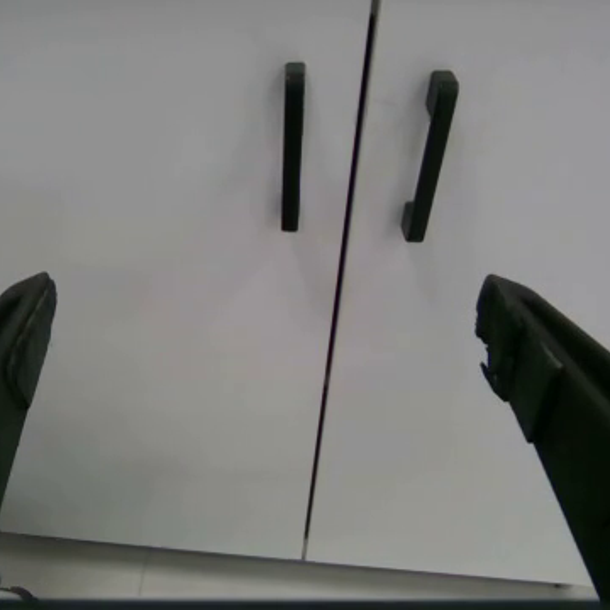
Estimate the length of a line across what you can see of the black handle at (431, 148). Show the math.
Actual size ≈ 11.5 cm
Edges: (412, 242), (447, 72)
Size in pixels = sqrt((447 - 412)^2 + (242 - 72)^2) = 174 px
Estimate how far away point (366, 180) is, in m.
0.386
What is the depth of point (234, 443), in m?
0.581
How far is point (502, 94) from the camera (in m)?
0.339
